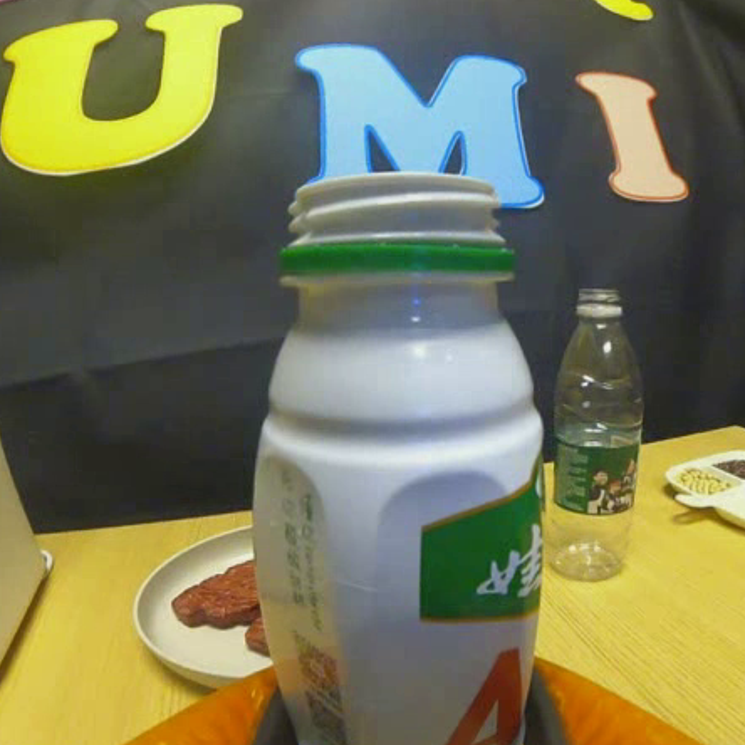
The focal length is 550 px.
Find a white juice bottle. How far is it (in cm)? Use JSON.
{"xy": [400, 495], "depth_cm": 8.2}
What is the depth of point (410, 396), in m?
0.081
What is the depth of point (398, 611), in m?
0.088
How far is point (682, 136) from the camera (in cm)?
74.1
